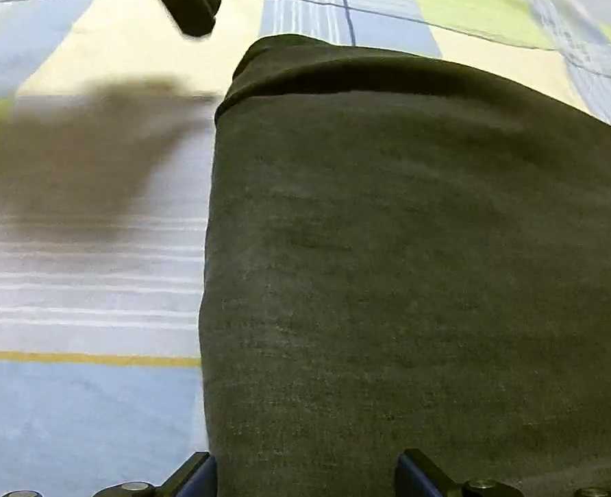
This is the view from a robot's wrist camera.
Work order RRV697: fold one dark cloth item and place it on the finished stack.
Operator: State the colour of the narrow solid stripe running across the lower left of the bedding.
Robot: The stripe is a mustard yellow.
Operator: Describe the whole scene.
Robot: A dark, greenish-grey piece of cloth lies folded on a sheet patterned with pastel patches and stripes. Black gripper parts show along the bottom edge, and another dark object pokes in at the top. A soft shadow falls on the sheet to the left of the cloth.
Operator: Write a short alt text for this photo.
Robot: Dark folded fabric on a patterned sheet
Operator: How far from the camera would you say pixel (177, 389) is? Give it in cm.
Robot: About 18.8 centimeters.
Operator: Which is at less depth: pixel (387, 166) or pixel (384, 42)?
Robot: Pixel (387, 166).
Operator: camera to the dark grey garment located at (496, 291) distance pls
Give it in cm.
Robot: About 17.6 centimeters.
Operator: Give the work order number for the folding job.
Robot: RRV697
